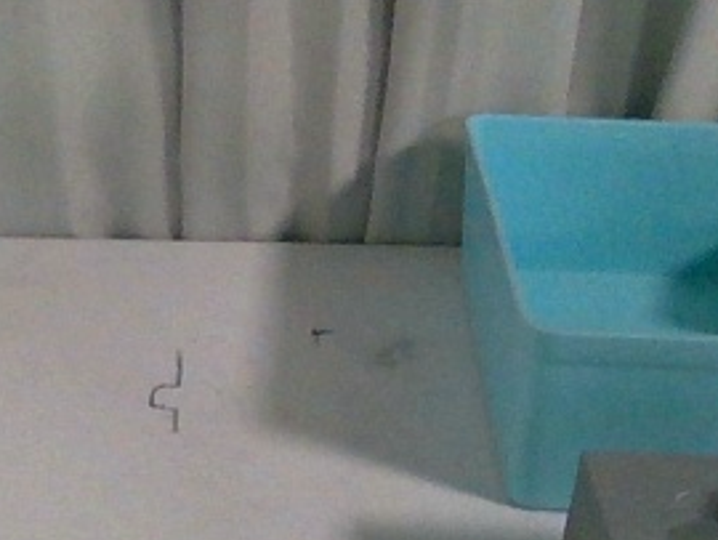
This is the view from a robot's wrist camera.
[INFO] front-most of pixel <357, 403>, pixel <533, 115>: pixel <357, 403>
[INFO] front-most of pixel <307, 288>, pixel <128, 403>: pixel <128, 403>
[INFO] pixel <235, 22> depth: 0.599 m
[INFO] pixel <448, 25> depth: 0.607 m
